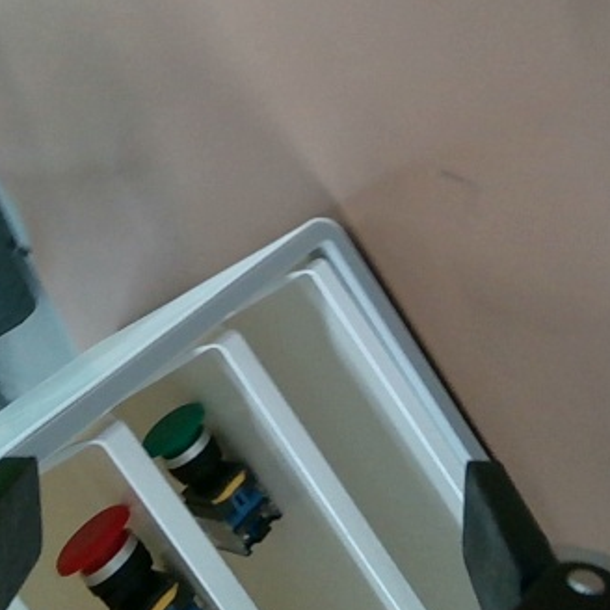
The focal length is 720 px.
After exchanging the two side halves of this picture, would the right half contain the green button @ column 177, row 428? yes
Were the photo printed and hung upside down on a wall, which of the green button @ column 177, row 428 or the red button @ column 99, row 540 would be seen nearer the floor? the green button
